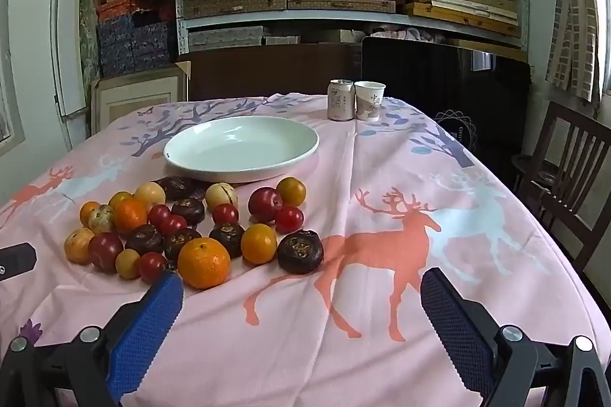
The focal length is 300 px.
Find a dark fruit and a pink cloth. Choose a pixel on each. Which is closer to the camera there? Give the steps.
Dark fruit: pixel (300, 252), depth ≈ 26.5 cm
Pink cloth: pixel (262, 385), depth ≈ 15.6 cm
Compare the depths: 15.6 < 26.5
Closer: pink cloth
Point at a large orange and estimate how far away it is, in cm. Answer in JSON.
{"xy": [204, 259], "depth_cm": 23.3}
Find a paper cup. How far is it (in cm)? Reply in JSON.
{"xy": [369, 94], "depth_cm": 63.6}
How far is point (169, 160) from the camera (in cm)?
40.4
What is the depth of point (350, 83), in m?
0.652
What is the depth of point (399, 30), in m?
1.329
